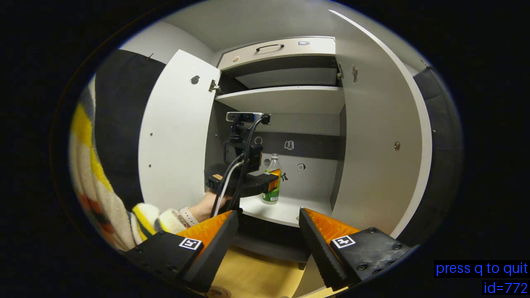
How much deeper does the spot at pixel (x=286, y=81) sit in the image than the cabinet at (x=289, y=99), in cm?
11.4
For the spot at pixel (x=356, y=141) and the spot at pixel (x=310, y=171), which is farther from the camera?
spot at pixel (x=310, y=171)
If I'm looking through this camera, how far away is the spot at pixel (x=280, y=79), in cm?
56.0
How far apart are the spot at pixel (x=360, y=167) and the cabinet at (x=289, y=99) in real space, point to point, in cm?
37.4
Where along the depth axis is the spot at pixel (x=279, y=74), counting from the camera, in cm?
50.4
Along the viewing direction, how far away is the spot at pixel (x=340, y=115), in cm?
50.4
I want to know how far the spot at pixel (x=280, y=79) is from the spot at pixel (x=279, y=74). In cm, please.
5.7
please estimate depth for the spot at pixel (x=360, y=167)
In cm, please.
19.2
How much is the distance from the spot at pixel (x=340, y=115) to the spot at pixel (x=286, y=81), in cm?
32.3
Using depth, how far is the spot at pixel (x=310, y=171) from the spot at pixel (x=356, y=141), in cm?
34.5
